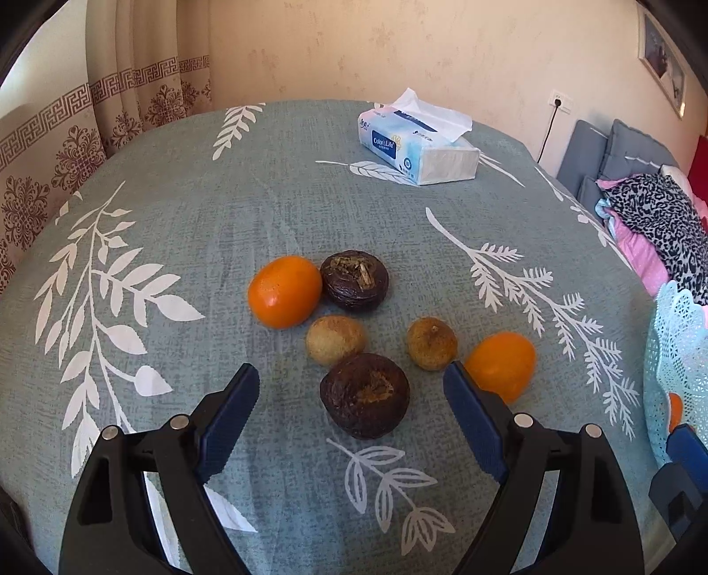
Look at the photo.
- From the camera's point of view, is the dark brown fruit or the tissue pack farther away? Format: JSON
- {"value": "tissue pack"}
- What's the dark brown fruit's width in cm? Format: JSON
- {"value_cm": 3.8}
- Looking at this photo, what's the depth of the orange in cm? Format: JSON
- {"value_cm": 13.2}
